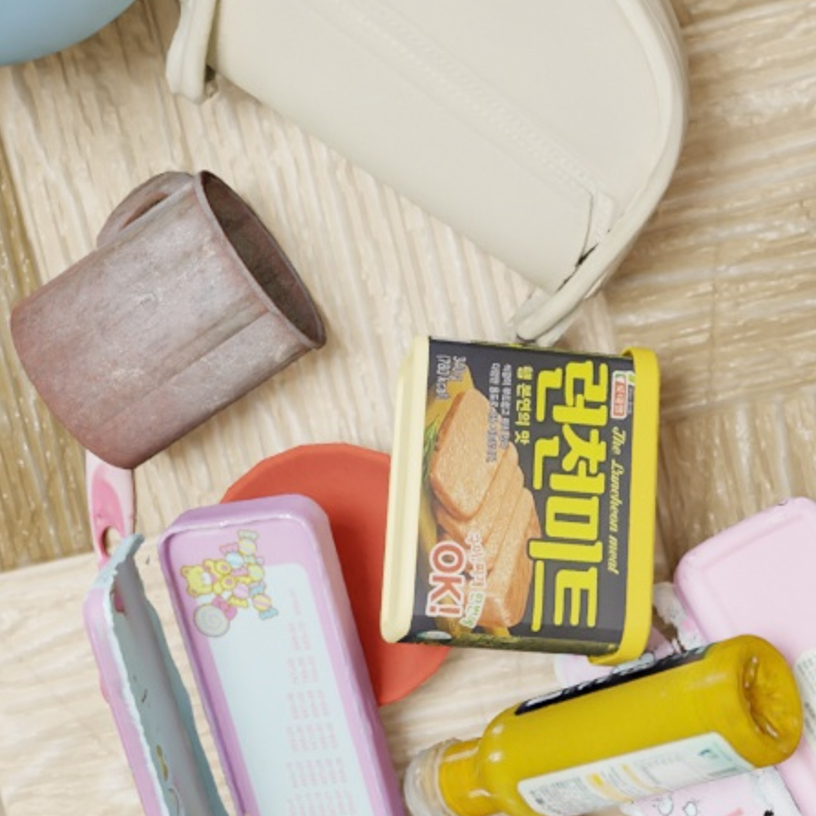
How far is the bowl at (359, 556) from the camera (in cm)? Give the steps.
Opposite edges: (270, 456), (436, 671)
Physical span: about 12.3 cm
Span in the image = sqrt((436 - 270)^2 + (671 - 456)^2) = 272 px
Focal length: about 1680 px
Depth = focal length * physical span / span in the image = 1680 * 12.3 / 272 = 76.0 cm
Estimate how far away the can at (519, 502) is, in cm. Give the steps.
Opposite edges: (519, 344), (519, 651)
Physical span: about 12.9 cm
Span in the image = 651 - 344 = 307 px
Depth = focal length * physical span / span in the image = 1680 * 12.9 / 307 = 70.6 cm
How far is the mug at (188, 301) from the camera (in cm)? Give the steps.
Opposite edges: (38, 393), (274, 237)
Physical span: about 12.3 cm
Span in the image = sqrt((274 - 38)^2 + (393 - 237)^2) = 283 px
Depth = focal length * physical span / span in the image = 1680 * 12.3 / 283 = 73.0 cm
